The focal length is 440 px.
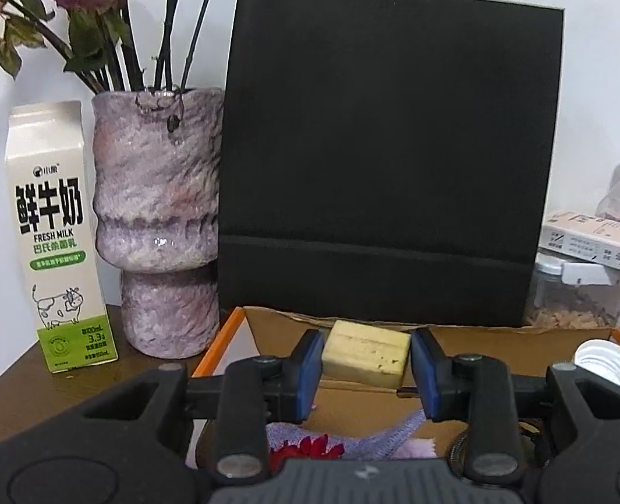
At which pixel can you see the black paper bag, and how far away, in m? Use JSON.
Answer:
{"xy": [391, 152], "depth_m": 0.305}

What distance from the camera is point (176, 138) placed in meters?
0.317

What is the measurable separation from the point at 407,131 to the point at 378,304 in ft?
0.444

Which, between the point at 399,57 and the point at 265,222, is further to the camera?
the point at 265,222

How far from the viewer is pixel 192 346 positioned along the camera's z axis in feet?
1.279

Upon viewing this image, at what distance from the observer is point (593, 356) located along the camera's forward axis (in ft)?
0.562

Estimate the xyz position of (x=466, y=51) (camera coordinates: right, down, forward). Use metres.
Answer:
(0.108, -0.143, 0.271)

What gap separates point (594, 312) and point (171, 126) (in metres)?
0.386

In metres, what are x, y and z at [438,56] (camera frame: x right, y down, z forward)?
(0.088, -0.139, 0.277)

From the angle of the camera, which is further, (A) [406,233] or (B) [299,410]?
(A) [406,233]

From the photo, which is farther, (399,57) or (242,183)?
(242,183)

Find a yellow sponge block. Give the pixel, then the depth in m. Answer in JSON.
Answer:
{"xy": [366, 353], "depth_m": 0.135}

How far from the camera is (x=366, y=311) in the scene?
13.47 inches

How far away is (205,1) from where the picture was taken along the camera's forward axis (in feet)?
1.196

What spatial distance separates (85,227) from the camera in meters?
0.329

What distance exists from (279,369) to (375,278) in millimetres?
231

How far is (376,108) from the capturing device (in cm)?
29.7

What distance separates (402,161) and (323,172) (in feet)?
0.192

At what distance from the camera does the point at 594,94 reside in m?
0.358
